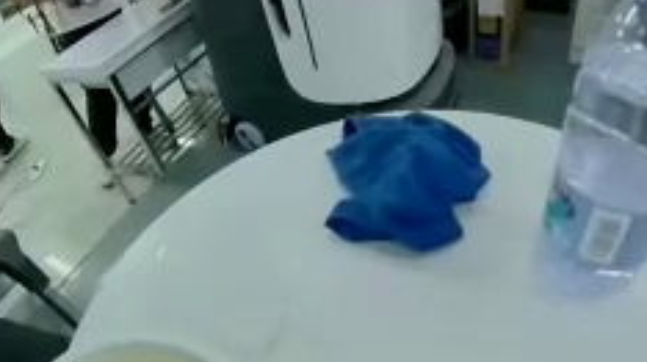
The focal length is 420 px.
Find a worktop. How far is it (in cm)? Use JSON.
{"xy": [479, 349], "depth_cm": 22.0}
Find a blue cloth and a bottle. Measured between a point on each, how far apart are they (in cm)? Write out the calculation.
Blue cloth: pixel (407, 178), depth ≈ 27.0 cm
Bottle: pixel (631, 120), depth ≈ 13.7 cm
Gap across the image ≈ 5.8 cm
Depth gap = 27.0 − 13.7 = 13.3 cm
Total distance = √(gap across the image² + depth gap²) = √(5.8² + 13.3²) = 14.5 cm
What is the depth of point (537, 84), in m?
1.364
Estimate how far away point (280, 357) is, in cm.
25.4
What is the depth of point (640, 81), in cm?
12.8
